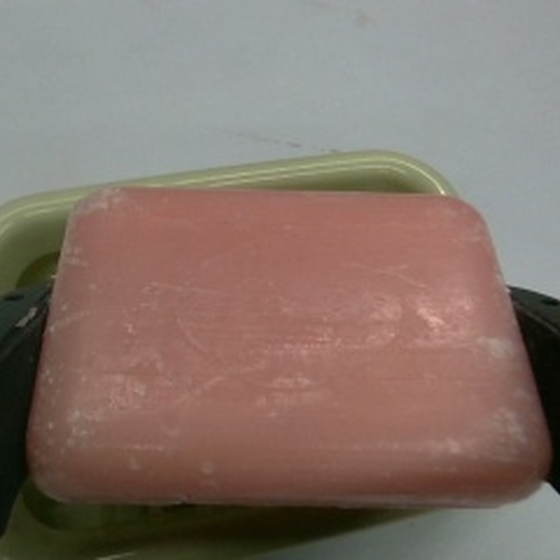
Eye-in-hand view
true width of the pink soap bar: 49 millimeters.
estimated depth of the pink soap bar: 71 millimeters.
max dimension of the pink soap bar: 71 millimeters.
